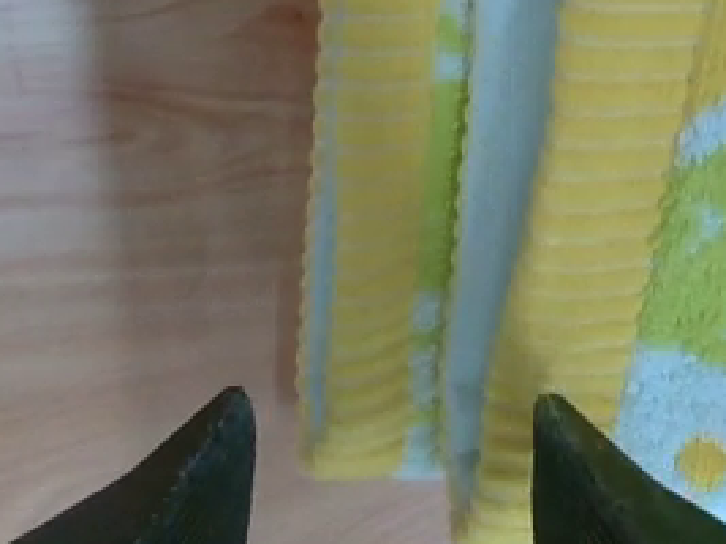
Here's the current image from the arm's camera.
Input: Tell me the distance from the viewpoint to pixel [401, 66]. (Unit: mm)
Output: 137 millimetres.
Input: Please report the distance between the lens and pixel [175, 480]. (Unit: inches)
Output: 4.3 inches.
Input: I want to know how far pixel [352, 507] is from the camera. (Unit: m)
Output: 0.183 metres.
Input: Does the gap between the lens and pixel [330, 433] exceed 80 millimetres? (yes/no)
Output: Yes.
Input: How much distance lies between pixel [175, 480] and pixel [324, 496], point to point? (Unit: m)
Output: 0.075 metres.
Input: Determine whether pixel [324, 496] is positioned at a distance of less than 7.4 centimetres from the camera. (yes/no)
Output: No.
